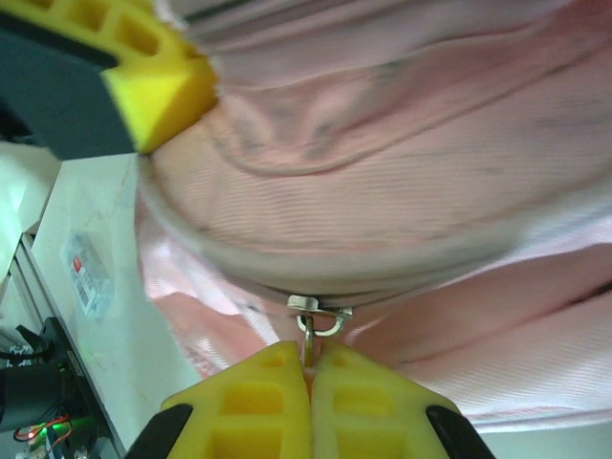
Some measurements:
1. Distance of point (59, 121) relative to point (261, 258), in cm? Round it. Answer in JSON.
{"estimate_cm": 8}
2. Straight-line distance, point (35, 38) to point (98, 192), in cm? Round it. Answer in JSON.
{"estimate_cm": 42}
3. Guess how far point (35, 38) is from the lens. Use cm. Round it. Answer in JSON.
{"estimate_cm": 9}
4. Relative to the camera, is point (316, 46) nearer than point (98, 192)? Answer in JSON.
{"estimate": true}
